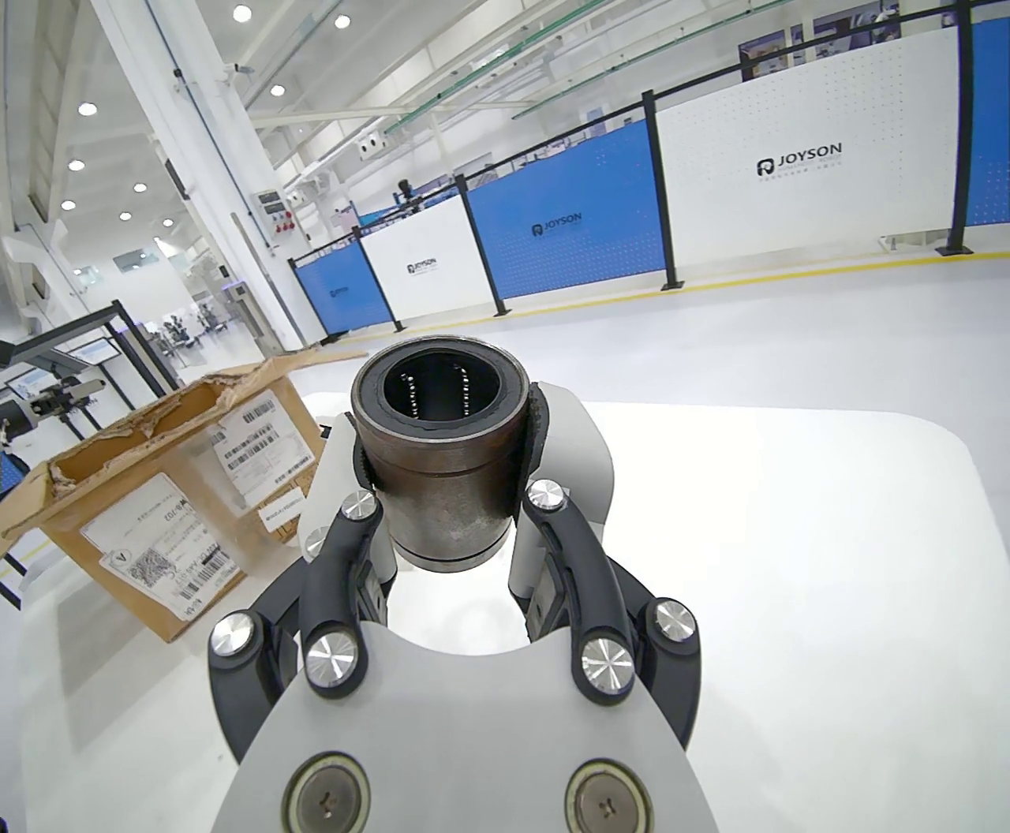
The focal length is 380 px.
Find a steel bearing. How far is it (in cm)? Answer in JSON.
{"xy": [439, 472], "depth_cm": 9.6}
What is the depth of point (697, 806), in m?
0.044
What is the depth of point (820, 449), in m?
0.282
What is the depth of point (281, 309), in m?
4.881
